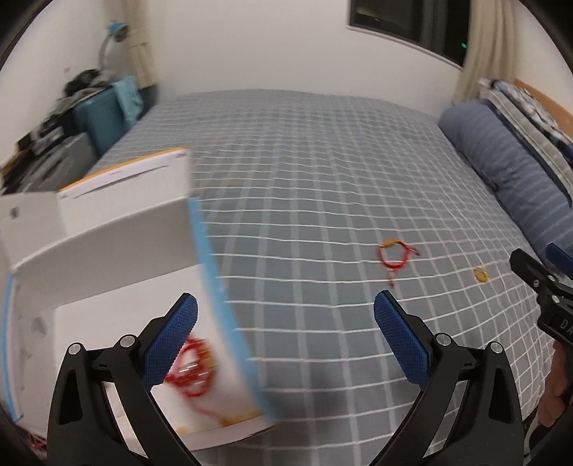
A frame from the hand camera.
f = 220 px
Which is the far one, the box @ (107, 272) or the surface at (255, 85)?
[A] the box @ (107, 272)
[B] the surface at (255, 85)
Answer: B
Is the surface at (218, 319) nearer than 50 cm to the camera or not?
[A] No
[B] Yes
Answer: B
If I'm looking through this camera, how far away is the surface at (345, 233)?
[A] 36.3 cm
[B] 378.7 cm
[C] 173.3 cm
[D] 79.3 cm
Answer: A
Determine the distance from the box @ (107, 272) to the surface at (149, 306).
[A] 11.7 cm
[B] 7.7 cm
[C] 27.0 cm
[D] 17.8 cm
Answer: B
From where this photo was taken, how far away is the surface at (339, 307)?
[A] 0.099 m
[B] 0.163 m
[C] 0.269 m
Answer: C
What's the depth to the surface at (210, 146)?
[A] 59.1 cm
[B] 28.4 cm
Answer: A
